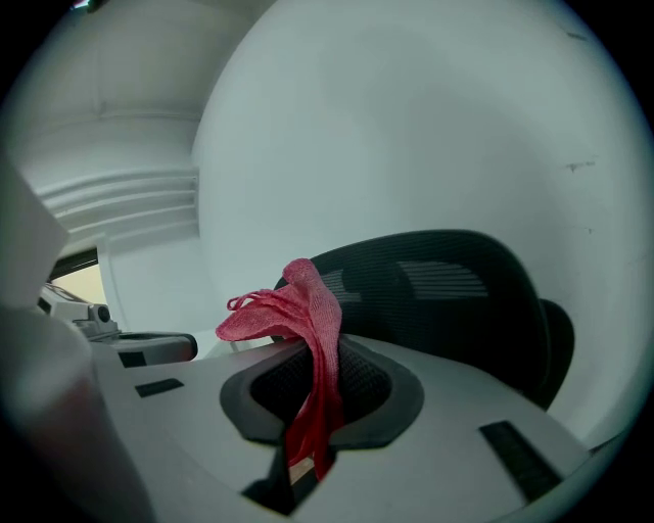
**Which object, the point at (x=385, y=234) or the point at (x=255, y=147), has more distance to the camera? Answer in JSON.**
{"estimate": "point at (x=255, y=147)"}

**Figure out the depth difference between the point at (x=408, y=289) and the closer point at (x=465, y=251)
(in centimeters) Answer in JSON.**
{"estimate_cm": 4.2}

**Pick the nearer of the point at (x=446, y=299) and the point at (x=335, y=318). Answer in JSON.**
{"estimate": "point at (x=335, y=318)"}

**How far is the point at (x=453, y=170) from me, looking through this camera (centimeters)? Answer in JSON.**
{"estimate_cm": 17.5}

